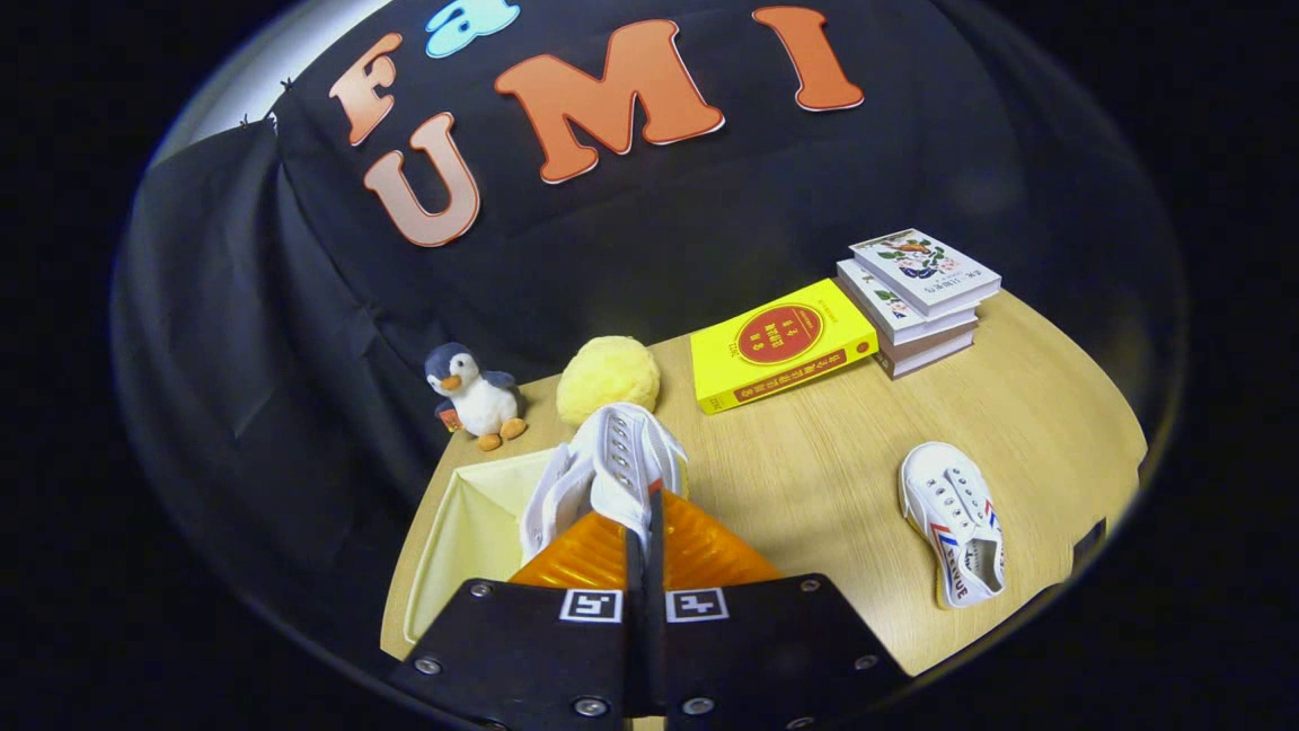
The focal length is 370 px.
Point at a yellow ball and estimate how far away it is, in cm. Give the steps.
Location: (608, 372)
Opposite edges: (556, 390), (657, 366)
Size in the image = sqrt((657 - 556)**2 + (390 - 366)**2) = 104 px
Actual size ~ 15.0 cm
Depth = focal length * actual size / size in the image = 370 * 15.0 / 104 = 53.4 cm
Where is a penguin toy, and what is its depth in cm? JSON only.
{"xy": [473, 392], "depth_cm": 59.4}
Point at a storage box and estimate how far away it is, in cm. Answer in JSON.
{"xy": [470, 533], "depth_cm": 32.0}
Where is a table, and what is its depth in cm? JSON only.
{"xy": [823, 449], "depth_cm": 38.1}
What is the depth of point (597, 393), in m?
0.50
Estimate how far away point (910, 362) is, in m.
0.40
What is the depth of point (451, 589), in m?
0.24
